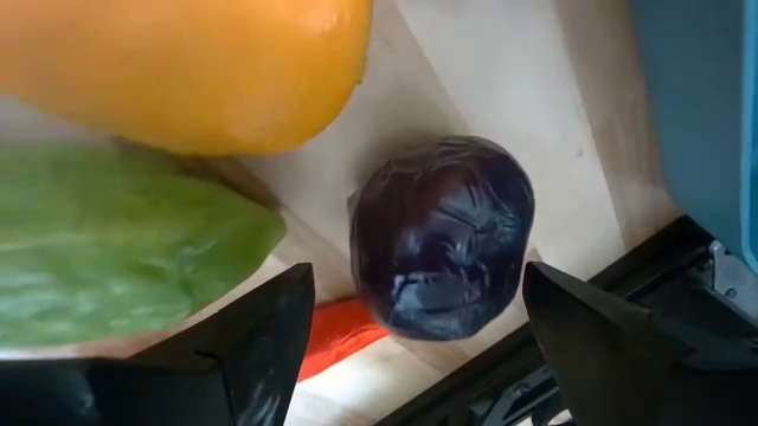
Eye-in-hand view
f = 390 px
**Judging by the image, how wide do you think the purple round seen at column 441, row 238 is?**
5.5 cm

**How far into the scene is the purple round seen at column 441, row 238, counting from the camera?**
10.6 cm

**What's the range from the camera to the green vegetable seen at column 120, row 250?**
8.9 cm

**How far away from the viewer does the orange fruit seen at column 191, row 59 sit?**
5.8 cm

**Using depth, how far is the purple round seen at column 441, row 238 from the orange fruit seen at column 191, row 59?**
7.2 cm

